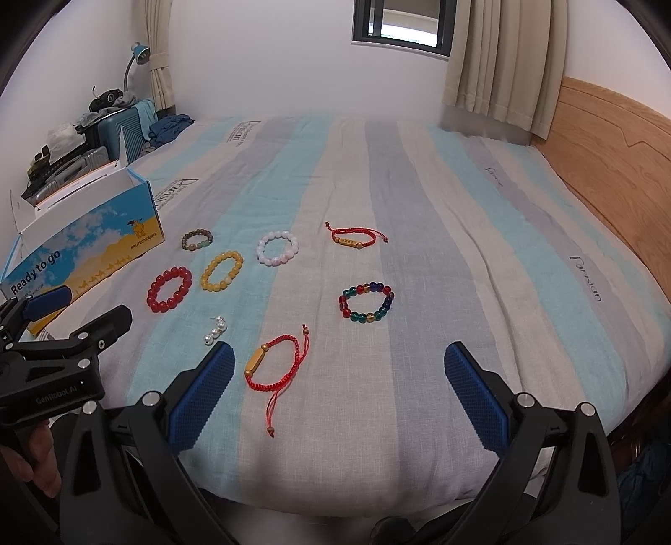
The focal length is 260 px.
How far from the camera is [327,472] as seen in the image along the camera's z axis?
0.572 feet

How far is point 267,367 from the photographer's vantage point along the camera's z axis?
0.25 m

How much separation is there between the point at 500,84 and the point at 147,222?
1455 millimetres

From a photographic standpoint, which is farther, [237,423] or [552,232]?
[552,232]

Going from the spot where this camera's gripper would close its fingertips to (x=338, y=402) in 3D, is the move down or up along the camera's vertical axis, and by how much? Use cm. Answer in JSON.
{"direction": "down", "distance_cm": 8.7}

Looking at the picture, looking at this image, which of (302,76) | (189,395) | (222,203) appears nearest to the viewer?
(189,395)

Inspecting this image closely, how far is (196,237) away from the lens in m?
0.40

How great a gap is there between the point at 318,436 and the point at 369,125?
1150 millimetres

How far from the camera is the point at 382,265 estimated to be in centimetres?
37.1

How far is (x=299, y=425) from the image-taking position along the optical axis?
0.20 m

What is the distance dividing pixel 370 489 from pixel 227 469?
0.415ft

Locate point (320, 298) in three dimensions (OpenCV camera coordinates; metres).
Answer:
(-0.028, 0.032, 0.319)

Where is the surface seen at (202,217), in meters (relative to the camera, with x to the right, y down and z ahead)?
(-0.279, -0.110, 0.453)

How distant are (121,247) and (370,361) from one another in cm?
42.3

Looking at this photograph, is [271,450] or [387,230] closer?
[271,450]

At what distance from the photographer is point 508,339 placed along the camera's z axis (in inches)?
11.13

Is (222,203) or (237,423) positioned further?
(222,203)

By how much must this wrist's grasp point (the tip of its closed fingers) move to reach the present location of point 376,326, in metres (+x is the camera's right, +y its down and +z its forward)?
(0.039, 0.026, 0.165)

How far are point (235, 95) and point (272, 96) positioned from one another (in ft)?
0.66

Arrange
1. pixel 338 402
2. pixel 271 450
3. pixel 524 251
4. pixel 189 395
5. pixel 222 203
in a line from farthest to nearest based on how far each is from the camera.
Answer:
pixel 222 203 > pixel 524 251 > pixel 338 402 > pixel 271 450 > pixel 189 395

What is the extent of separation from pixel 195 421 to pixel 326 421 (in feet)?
0.57

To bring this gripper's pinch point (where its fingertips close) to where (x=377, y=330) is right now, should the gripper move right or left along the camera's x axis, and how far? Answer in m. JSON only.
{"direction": "right", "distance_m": 0.039}

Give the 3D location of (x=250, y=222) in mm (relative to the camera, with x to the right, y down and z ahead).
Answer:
(-167, -92, 444)

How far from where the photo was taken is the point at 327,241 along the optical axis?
40.6cm

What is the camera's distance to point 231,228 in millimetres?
426

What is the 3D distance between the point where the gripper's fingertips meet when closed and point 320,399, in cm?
13.1

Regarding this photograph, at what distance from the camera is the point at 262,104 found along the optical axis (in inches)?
41.38
